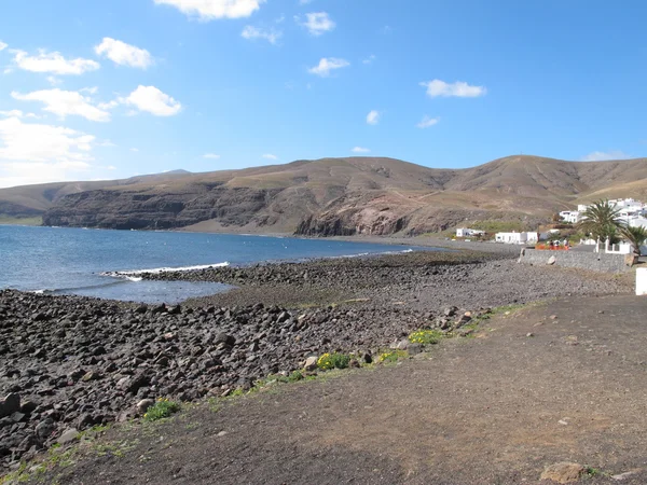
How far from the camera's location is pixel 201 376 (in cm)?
1138

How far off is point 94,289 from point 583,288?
104 feet

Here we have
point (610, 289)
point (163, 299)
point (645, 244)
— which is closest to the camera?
point (610, 289)

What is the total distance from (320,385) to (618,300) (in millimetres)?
14800

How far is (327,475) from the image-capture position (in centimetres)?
588

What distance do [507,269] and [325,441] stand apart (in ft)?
119

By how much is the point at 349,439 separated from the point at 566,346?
713 centimetres

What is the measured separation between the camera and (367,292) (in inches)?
1196

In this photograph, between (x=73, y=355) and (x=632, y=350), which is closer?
(x=632, y=350)

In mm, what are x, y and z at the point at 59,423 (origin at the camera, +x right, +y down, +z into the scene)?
(-4827, 3307, 9195)

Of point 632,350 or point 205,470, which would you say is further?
point 632,350

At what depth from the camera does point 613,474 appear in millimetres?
5250

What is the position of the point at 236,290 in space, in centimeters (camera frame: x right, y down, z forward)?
(-587, 324, 3394)

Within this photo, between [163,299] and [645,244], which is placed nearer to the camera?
[163,299]

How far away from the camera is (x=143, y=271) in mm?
49562

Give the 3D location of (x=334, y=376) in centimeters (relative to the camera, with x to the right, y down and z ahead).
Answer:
(23, 273, 1023)

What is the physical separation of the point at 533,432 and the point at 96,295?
3142cm

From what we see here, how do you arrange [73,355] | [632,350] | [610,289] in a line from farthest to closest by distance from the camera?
[610,289] > [73,355] > [632,350]

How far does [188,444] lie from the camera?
7.11 meters

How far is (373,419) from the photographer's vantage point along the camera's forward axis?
7562 millimetres

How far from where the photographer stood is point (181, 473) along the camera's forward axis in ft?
20.4

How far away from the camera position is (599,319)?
1485cm

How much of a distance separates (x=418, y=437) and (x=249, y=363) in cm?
637
